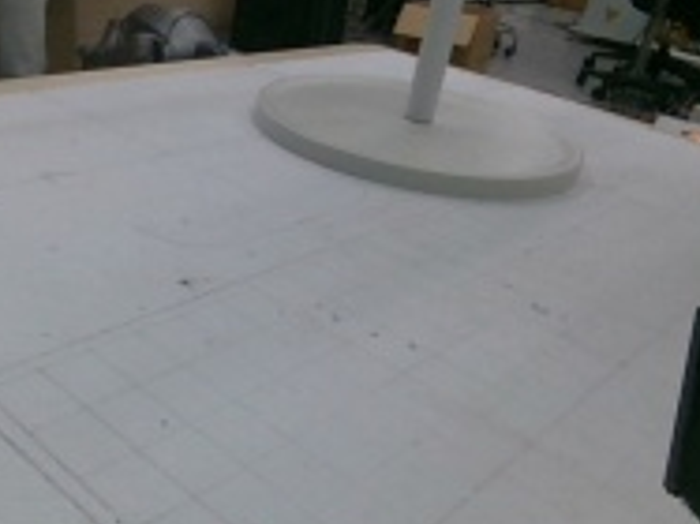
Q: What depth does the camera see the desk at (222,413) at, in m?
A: around 0.244 m
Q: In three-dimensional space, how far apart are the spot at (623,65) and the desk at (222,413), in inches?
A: around 152.2 in
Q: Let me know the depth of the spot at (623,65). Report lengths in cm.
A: around 380.4 cm
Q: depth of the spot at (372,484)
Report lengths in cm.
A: around 23.0 cm
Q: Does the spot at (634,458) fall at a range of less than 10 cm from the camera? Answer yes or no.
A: no
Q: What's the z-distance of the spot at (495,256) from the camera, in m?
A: around 0.398 m
